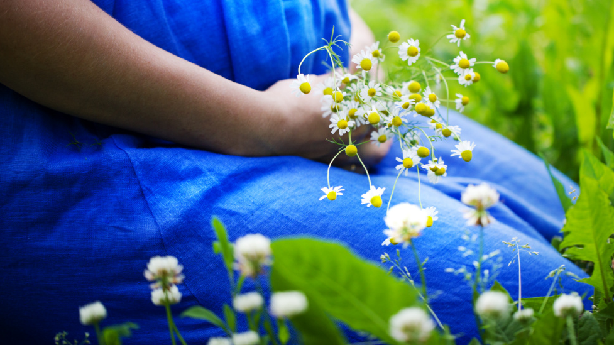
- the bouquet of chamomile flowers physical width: 172 mm
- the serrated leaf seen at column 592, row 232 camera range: 561 mm
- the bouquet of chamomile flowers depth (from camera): 582 mm
